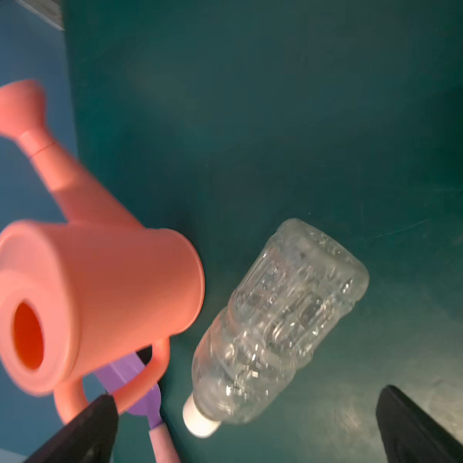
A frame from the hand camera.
To set a cup down right next to the pink watering can @ (x=96, y=285), which side of the image should it go on, right or left? Answer: left
Picture a shutter sliding down over the image from the top. Which gets covered first: the purple shovel @ (x=116, y=373) or the pink watering can @ (x=96, y=285)? Answer: the pink watering can
From the wrist camera's view, which side of the pink watering can @ (x=96, y=285) faces away from the gripper: left or right? Answer: left
